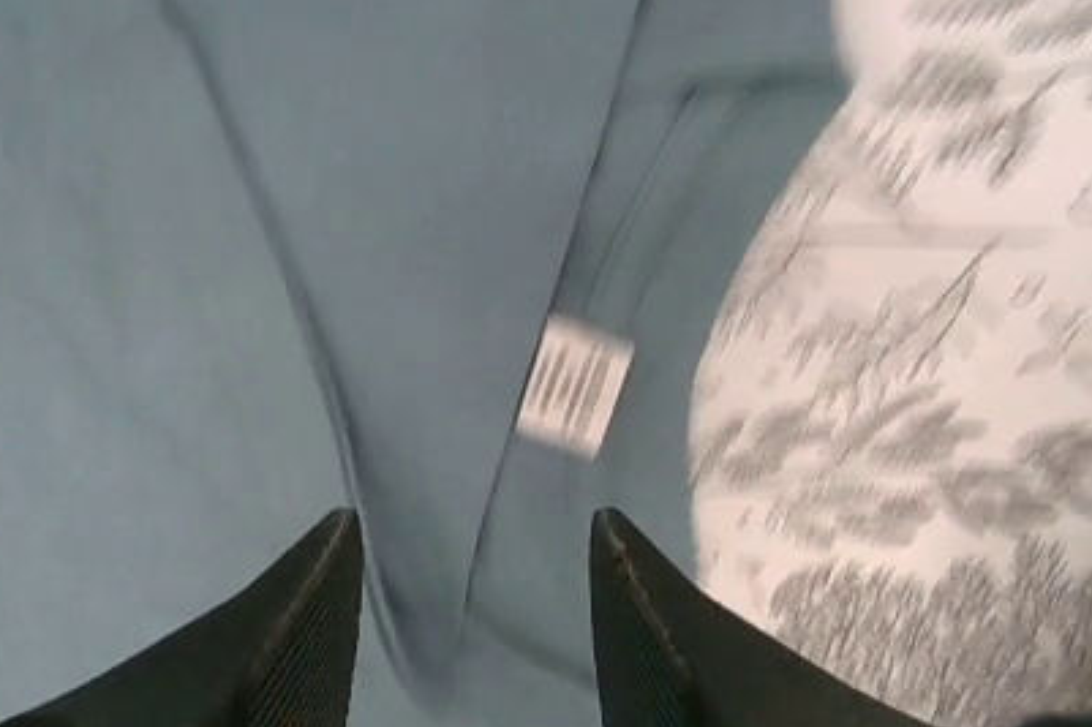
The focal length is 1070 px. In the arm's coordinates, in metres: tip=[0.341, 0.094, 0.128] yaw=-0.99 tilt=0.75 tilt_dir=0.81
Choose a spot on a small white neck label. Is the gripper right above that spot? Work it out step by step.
Small white neck label: at (570, 388)
Where the gripper would land: (579, 409)
Offset right in the picture ≈ -0.003 m
Offset up in the picture ≈ 0.005 m
Picture right, in the arm's axes = (cos(yaw), sin(yaw)) = (cos(-0.99), sin(-0.99)) = (0.549, -0.836)
Picture up, in the arm's axes = (-sin(yaw), cos(yaw)) = (0.836, 0.549)
Move = offset right × picture right + offset up × picture up = -0.003 × (0.549, -0.836) + 0.005 × (0.836, 0.549) = (0.003, 0.005) m
Goal = tip + move = (0.341, 0.094) + (0.003, 0.005) = (0.344, 0.099) m
Distance to move = √(0.003² + 0.005²) = 0.006 m
Lined up (within 0.02 m)? 0.006 < 0.02, so yes
